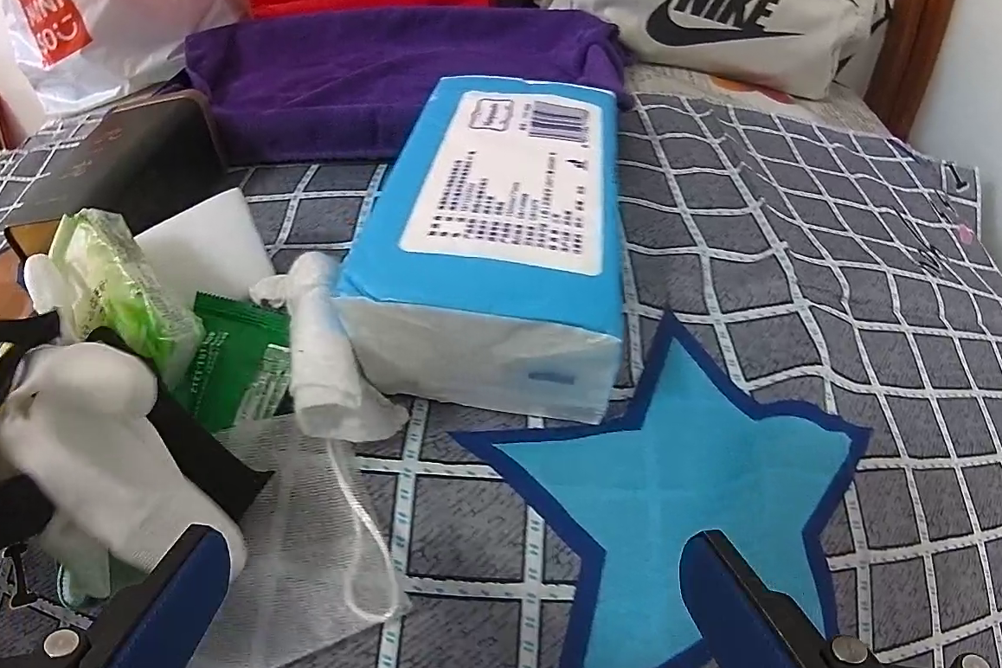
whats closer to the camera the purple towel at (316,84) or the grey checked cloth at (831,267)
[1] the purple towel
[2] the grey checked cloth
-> [2] the grey checked cloth
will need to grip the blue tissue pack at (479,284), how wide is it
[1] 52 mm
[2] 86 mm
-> [2] 86 mm
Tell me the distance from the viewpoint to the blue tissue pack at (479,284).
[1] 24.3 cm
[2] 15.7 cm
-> [2] 15.7 cm
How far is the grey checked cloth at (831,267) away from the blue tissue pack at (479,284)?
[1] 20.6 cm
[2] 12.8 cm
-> [1] 20.6 cm
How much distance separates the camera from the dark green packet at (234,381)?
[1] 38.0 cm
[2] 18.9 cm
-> [2] 18.9 cm
